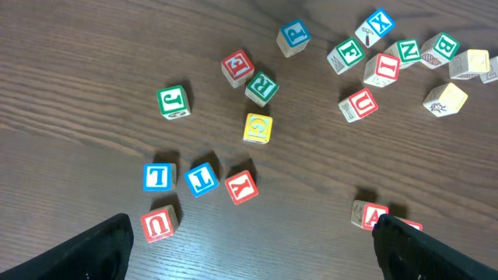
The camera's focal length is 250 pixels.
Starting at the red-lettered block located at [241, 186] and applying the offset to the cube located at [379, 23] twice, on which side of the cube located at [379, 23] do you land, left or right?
Right.

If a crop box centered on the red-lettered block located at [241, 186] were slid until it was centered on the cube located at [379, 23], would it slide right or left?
Right.

